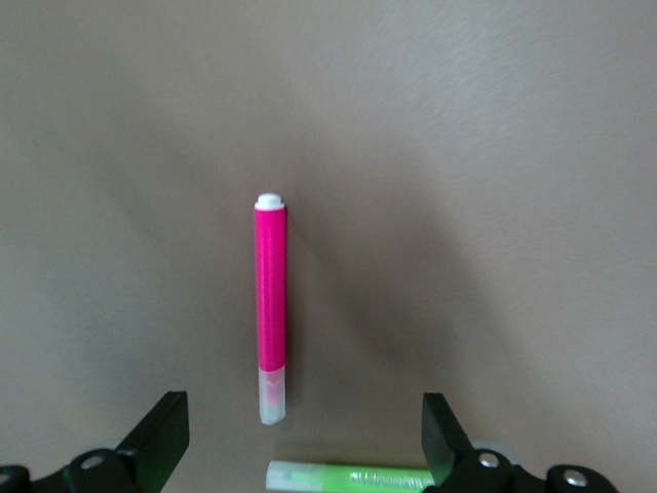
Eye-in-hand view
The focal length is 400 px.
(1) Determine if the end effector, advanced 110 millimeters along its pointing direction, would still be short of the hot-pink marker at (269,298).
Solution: No.
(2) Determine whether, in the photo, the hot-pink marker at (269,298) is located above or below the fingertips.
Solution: Above.
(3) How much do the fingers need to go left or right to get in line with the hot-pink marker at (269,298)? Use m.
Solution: 0.023 to the left
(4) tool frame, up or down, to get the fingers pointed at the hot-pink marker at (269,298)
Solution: up
